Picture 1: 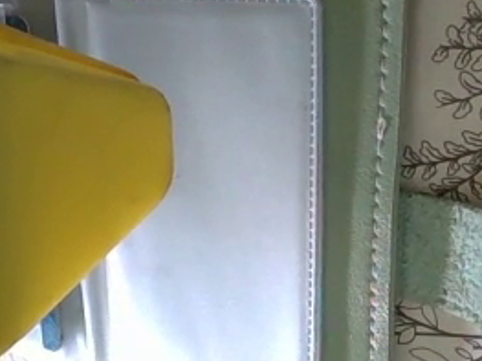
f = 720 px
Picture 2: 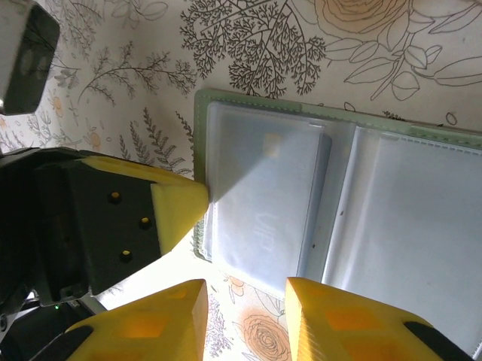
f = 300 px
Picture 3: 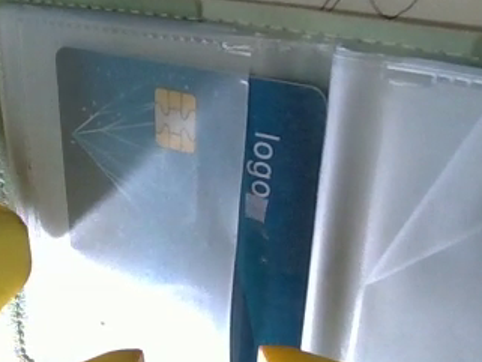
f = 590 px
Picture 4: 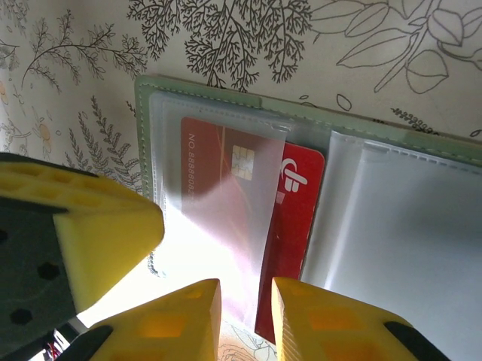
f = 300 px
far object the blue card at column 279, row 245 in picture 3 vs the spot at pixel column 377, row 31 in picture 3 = blue card at column 279, row 245 in picture 3
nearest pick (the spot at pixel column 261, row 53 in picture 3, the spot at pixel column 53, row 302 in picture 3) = spot at pixel column 261, row 53 in picture 3
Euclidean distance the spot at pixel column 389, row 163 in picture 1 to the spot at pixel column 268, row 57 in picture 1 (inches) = 1
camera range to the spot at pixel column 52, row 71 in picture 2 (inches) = 10
